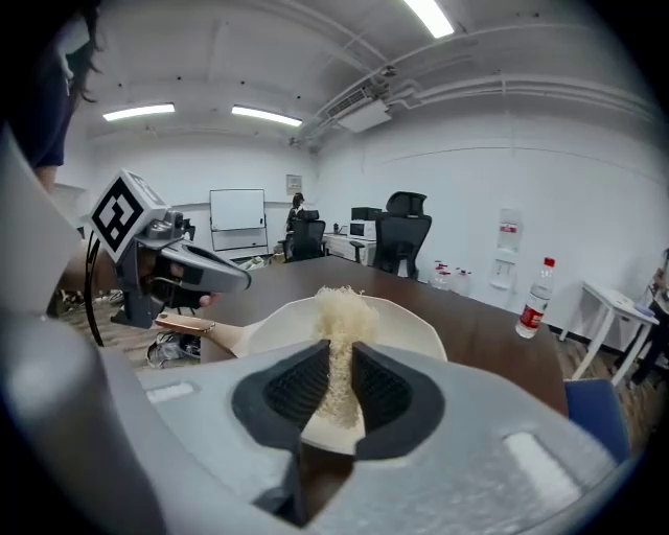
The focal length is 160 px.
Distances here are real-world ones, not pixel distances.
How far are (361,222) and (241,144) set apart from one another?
12.094 ft

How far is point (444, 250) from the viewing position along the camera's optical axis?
2.14m

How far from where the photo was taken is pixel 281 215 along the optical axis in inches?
161.02

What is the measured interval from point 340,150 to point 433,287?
433.1 centimetres

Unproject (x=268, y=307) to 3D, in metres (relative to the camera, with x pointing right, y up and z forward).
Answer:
(-0.219, -0.139, 0.468)

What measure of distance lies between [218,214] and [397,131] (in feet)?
13.53

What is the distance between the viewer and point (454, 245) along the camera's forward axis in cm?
202.4

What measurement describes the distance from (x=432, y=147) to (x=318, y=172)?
3365 millimetres

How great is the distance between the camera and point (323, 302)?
11.6 cm

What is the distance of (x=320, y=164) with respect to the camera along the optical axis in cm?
434.2

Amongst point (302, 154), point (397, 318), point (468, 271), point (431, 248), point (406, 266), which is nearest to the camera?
point (397, 318)

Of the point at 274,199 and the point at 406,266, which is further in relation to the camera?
the point at 274,199

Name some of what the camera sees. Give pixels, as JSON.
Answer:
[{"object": "pan handle", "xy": [184, 326]}]

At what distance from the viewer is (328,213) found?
4.33 m

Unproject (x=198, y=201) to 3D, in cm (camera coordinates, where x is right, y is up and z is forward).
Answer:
(-311.2, 140.3, 273.7)

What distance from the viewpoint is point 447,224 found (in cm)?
207.0

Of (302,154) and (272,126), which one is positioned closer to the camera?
(272,126)

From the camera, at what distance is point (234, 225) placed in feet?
10.76
